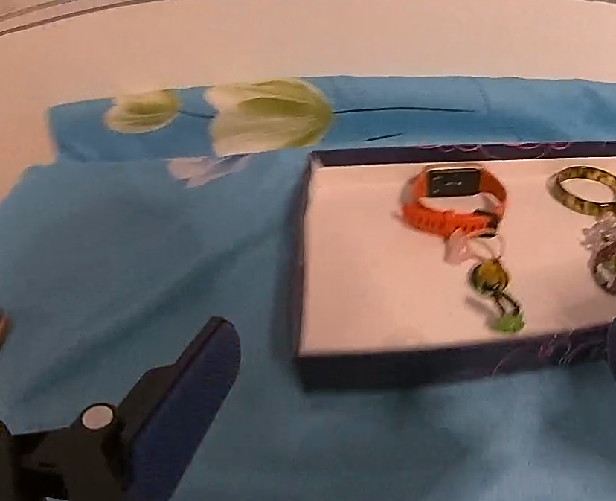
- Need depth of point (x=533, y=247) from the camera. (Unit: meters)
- 0.265 metres or so.
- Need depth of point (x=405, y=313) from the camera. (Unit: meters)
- 0.239 metres or so.
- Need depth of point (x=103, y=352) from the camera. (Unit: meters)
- 0.235 metres or so.
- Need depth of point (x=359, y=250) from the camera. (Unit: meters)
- 0.283 metres or so.
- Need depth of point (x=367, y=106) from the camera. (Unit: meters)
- 0.410 metres or so.
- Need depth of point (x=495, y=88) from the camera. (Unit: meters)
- 0.391 metres or so.
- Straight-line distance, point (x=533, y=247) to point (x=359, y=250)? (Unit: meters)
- Approximately 0.111 metres.
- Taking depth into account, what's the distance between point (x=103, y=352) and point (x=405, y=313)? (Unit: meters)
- 0.170 metres or so.
